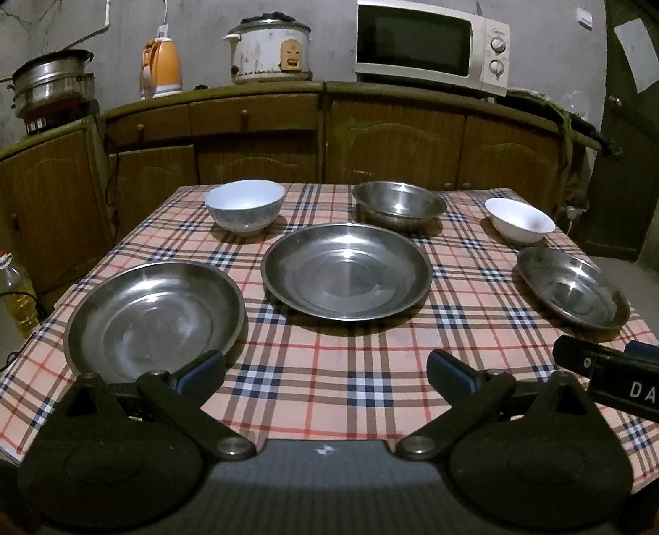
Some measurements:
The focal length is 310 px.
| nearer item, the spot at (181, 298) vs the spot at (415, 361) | spot at (415, 361) |
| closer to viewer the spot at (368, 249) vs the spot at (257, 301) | spot at (257, 301) |
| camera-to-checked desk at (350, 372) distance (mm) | 275 |
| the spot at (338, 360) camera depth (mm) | 288 |
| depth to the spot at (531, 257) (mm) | 425 |
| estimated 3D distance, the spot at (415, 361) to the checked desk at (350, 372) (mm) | 66 |
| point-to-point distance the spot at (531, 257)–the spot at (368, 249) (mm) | 265 |
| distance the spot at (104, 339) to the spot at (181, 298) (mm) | 109 |
